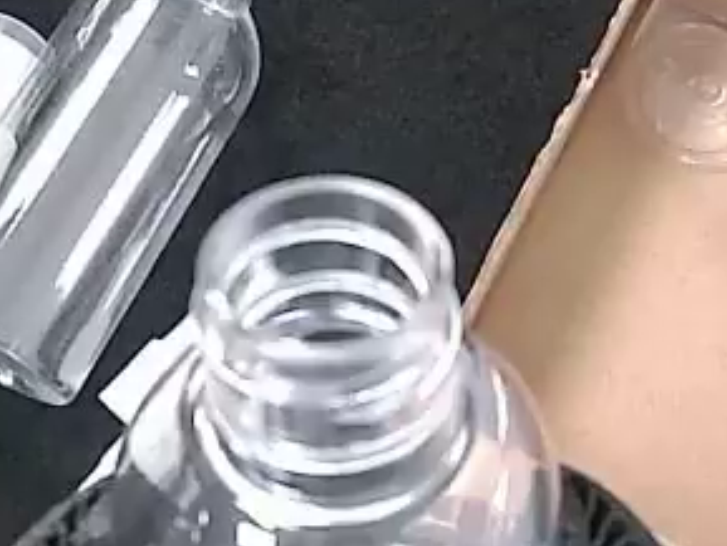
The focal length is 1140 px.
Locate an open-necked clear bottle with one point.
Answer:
(335, 504)

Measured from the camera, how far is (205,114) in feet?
0.824

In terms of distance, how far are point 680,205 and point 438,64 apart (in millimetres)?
66

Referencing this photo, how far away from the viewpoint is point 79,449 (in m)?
0.239

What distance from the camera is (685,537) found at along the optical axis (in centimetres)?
24.0

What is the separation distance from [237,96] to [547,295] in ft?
0.274

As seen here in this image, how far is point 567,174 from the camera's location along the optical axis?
0.269 metres

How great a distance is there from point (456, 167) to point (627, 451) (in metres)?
0.076

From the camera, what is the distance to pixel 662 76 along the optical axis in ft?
0.873

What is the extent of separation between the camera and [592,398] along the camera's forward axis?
249 mm

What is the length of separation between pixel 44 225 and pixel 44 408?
0.132 feet

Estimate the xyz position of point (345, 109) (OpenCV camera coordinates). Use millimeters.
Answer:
(-4, -38, 270)

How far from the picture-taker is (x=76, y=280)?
230 mm

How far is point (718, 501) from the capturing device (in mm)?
243

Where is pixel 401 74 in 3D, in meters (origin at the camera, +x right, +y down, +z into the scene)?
(0.009, -0.047, 0.274)
